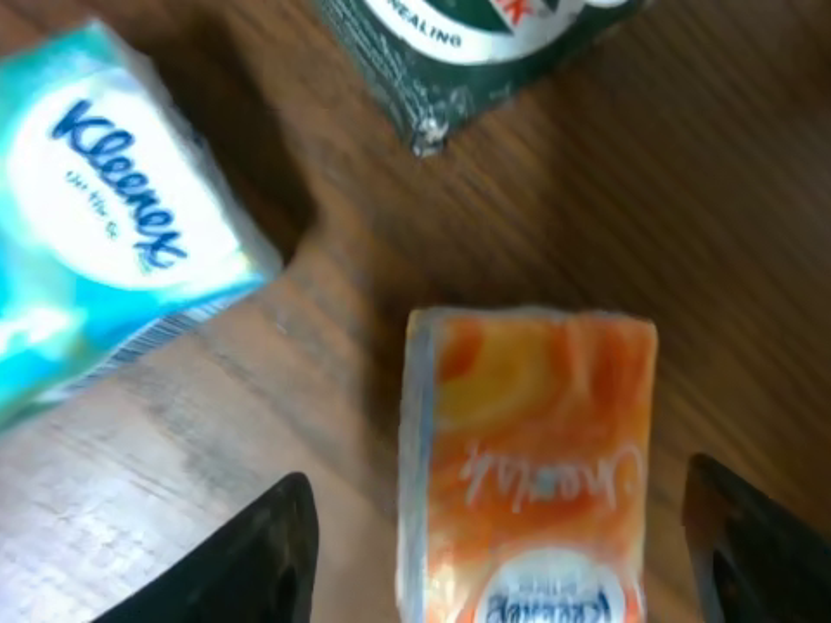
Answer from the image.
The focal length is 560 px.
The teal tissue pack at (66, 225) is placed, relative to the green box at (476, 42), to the left in this shot.
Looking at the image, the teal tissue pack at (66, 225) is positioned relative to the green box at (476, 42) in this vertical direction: down.
